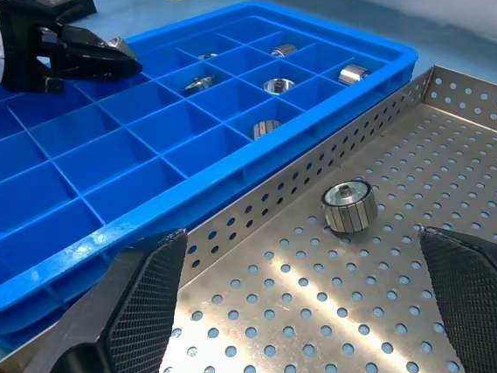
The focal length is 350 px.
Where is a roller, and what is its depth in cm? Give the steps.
Position in the image: (348, 205)
Endpoints: (324, 214), (374, 201)
Apparent size = sqrt((374 - 324)^2 + (214 - 201)^2) = 52 px
True size ≈ 3.6 cm
Depth = focal length * true size / apparent size = 350 * 3.6 / 52 = 24.2 cm
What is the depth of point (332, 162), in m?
0.295
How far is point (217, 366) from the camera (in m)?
0.192
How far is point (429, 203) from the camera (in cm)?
27.7
